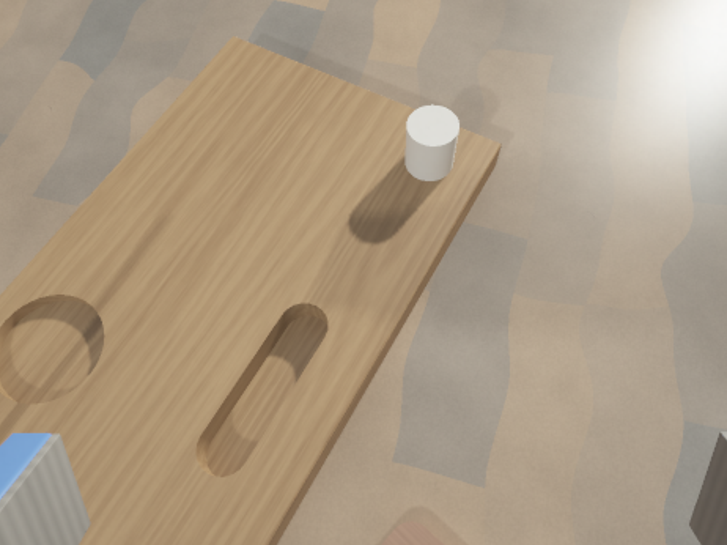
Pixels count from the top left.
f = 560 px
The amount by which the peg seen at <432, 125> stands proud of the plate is 1.8 cm.
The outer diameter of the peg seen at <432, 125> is 1.7 cm.
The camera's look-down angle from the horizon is 63 deg.
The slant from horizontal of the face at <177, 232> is 0 deg.
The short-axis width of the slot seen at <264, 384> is 1.6 cm.
